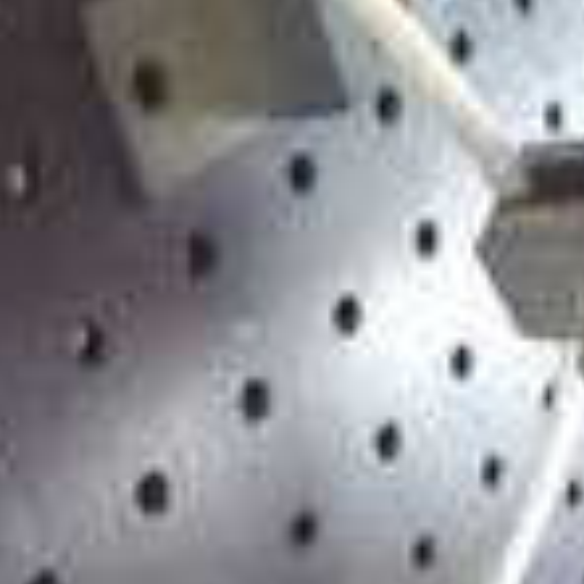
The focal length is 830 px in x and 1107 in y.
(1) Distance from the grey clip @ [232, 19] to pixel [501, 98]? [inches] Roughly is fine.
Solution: Roughly 3 inches
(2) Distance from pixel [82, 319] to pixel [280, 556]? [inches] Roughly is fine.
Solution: Roughly 2 inches
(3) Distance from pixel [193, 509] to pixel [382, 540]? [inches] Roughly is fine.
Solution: Roughly 2 inches
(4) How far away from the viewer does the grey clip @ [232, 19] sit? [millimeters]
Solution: Roughly 148 millimeters
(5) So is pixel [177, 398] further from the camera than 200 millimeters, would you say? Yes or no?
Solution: No
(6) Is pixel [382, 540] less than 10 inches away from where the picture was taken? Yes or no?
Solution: Yes
